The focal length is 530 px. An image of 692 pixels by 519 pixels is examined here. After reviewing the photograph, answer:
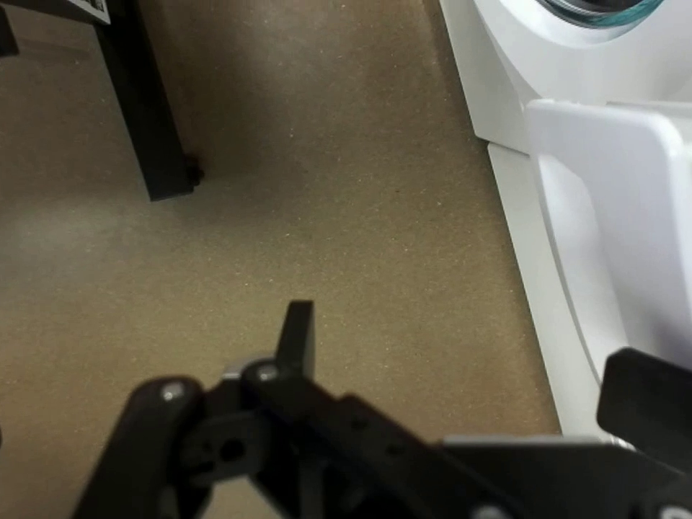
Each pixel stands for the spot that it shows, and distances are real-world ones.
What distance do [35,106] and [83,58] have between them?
11.0 cm

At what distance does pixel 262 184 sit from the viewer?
0.894 metres

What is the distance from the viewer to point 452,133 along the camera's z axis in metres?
0.885

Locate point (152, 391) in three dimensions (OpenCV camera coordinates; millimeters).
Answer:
(-39, 26, 106)

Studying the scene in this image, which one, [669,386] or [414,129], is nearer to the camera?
[669,386]

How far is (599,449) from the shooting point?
91 mm

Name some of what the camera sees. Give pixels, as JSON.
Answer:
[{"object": "white rectangular plastic detergent tray", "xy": [631, 238]}]

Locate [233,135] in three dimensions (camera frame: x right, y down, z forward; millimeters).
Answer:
(-184, -202, 867)

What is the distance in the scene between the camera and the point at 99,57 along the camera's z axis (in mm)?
818

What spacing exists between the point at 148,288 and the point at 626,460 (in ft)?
3.074

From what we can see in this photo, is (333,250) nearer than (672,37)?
No

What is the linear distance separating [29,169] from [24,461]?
57.5 cm

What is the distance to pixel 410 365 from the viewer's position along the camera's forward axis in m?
1.014

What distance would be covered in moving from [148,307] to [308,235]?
0.315m

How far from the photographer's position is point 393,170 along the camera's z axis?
2.946 feet

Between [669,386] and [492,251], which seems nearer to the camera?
[669,386]

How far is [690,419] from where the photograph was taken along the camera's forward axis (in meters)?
0.091

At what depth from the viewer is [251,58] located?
83.3 centimetres
